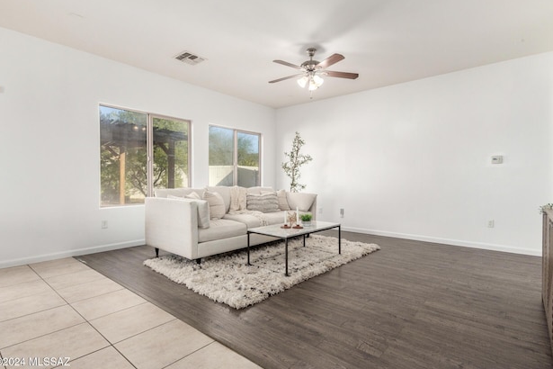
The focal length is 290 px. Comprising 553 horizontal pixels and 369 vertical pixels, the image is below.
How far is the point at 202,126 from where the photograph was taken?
5530mm

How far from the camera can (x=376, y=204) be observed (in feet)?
18.0

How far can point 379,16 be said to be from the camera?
3022 millimetres

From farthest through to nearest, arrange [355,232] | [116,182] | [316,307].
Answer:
[355,232], [116,182], [316,307]

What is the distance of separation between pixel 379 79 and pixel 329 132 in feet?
5.10

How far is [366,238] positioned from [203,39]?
13.3ft

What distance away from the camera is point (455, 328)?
2036 millimetres

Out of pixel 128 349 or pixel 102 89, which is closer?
pixel 128 349

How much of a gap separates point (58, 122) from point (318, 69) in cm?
349

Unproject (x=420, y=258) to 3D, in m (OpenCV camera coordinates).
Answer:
(1.93, 1.00, 3.84)

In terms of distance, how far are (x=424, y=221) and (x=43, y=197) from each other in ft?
18.6

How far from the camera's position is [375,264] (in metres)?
3.60

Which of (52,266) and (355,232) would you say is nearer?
(52,266)

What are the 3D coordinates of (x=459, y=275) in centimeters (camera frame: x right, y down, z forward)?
(203, 101, 316)

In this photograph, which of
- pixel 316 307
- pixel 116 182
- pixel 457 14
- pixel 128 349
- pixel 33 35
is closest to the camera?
pixel 128 349

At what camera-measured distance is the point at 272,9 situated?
294 centimetres

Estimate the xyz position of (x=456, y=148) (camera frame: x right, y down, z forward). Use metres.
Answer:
(2.91, -0.57, 4.62)

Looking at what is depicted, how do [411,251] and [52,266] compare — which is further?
[411,251]

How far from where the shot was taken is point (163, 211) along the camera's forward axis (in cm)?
371

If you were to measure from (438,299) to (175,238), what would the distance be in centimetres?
284

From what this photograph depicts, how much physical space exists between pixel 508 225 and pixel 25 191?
21.3ft

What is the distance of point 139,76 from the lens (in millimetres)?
4608

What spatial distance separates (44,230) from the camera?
12.2 feet
